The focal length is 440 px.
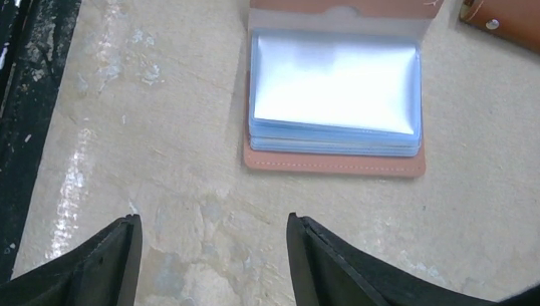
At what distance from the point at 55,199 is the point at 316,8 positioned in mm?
193

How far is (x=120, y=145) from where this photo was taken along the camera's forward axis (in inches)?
9.81

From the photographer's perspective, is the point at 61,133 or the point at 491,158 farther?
the point at 491,158

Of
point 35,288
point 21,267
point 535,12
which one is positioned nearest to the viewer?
point 35,288

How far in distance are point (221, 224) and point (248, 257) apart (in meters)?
0.024

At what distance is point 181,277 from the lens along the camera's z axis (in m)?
0.247

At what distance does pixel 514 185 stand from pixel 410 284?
22.0cm

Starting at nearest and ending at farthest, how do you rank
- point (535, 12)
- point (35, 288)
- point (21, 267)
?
point (35, 288) → point (21, 267) → point (535, 12)

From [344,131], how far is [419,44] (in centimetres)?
7.2

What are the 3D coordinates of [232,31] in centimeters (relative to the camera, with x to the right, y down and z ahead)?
(-2.3, -7.4, 26.2)

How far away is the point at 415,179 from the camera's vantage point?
0.877ft

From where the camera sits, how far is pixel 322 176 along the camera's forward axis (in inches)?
10.32

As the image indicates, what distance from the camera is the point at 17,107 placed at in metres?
0.246

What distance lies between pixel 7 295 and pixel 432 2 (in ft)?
0.871

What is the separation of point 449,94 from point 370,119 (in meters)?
0.058

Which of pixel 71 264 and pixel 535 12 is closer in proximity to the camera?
pixel 71 264

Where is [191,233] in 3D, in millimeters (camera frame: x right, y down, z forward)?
(-46, 46, 250)

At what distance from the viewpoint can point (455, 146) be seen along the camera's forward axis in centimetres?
27.1

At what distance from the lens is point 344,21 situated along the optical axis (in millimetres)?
271

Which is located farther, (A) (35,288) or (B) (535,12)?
(B) (535,12)

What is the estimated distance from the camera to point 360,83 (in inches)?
9.99

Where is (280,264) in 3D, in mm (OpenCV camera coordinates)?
(5, 63, 254)

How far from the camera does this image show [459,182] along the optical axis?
27.0 cm
